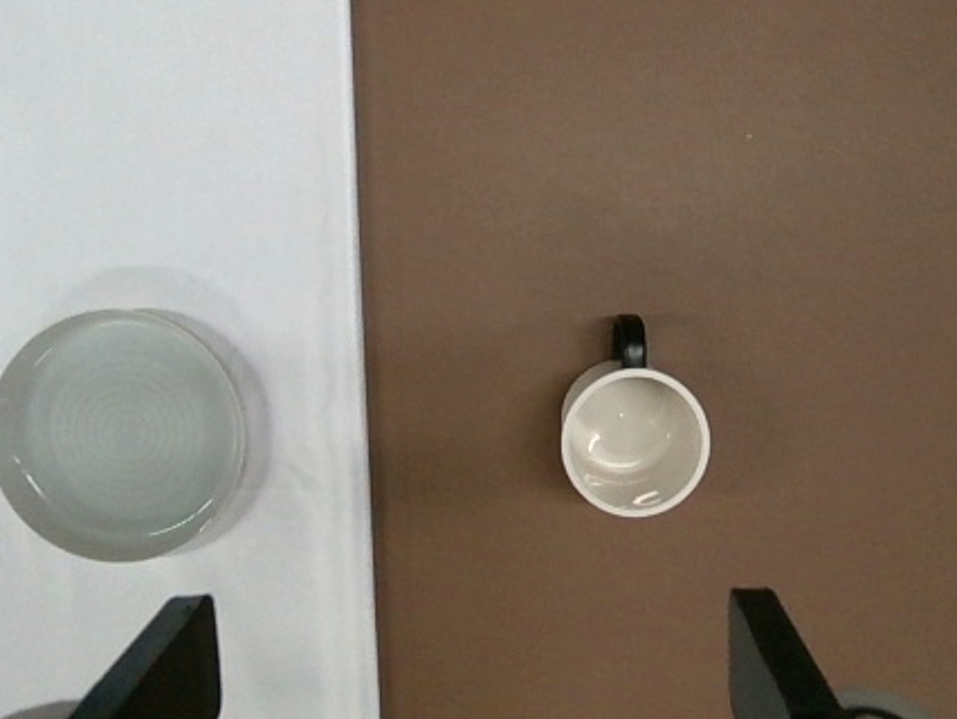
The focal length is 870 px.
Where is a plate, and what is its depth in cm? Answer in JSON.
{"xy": [117, 421], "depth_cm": 63.4}
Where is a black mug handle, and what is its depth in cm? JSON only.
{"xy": [627, 333], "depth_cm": 60.2}
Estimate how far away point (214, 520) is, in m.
0.644
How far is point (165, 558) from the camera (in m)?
0.644
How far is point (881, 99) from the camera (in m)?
0.624
